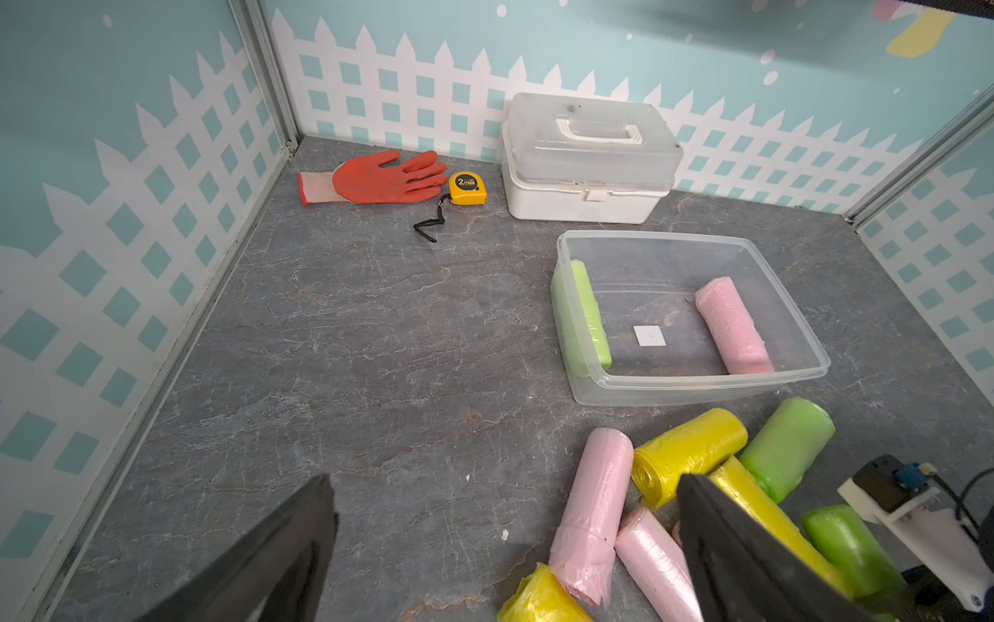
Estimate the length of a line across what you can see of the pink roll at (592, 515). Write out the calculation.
Real size ≈ 5.0 cm
Edges: (564, 510), (620, 520)
Size in pixels = √((620 − 564)² + (520 − 510)²) = 57 px
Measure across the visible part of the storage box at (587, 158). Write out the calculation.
Real size ≈ 26.6 cm
Edges: (503, 155), (679, 162)
Size in pixels = √((679 − 503)² + (162 − 155)²) = 176 px
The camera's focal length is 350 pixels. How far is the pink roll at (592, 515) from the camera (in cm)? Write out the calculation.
Distance from the camera = focal length × real size ÷ size in pixels = 350 × 5.0 ÷ 57 = 30.7 cm
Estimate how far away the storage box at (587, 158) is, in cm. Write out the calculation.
Distance from the camera = focal length × real size ÷ size in pixels = 350 × 26.6 ÷ 176 = 52.9 cm
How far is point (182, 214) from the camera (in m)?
0.422
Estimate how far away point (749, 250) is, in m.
0.491
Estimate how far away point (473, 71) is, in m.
0.573
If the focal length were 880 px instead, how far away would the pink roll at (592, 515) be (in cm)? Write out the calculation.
Distance from the camera = focal length × real size ÷ size in pixels = 880 × 5.0 ÷ 57 = 77.2 cm
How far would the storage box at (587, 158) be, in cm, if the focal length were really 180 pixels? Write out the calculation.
Distance from the camera = focal length × real size ÷ size in pixels = 180 × 26.6 ÷ 176 = 27.2 cm
